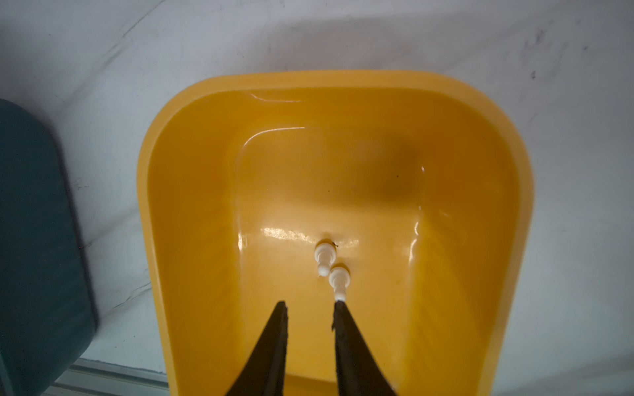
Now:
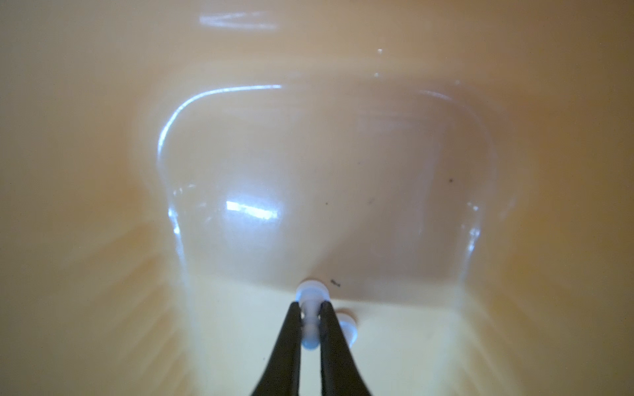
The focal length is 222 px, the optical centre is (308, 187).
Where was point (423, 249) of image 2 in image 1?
[386, 218]
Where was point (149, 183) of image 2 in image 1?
[228, 181]
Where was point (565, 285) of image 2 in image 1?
[451, 224]
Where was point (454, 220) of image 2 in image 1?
[402, 199]
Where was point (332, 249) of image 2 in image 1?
[332, 220]
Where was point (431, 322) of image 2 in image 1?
[398, 271]
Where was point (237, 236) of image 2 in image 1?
[275, 213]
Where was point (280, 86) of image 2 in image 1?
[304, 127]
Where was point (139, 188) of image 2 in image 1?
[223, 183]
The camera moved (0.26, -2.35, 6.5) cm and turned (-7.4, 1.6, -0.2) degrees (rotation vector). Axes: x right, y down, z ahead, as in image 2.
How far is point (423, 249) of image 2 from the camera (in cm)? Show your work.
Same point in image 1: (386, 218)
Lens distortion: small
Corrected for the turn = (386, 218) rotated by (7.4, -1.6, 0.2) degrees = (378, 189)
Shift in y = 189 − 249 = -60 px
Pixels from centre = 189 − 187 = 2 px
Depth = (focal length × move down − pixels from centre × move ahead) / shift = (222 × (-2.35) − 2 × 6.5) / (-60) = (-521.7 − 13) / (-60) = -534.7 / (-60) = 8.9 cm
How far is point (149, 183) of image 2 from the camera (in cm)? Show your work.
Same point in image 1: (228, 181)
Lens distortion: small
Corrected for the turn = (228, 181) rotated by (7.4, -1.6, 0.2) degrees = (220, 152)
Shift in x = 220 − 149 = 71 px
Pixels from centre = 220 − 308 = -88 px
Depth = (focal length × move right − pixels from centre × move ahead) / shift = (222 × 0.26 − (-88) × 6.5) / 71 = (57.72 − (-572)) / 71 = 629.72 / 71 = 8.9 cm
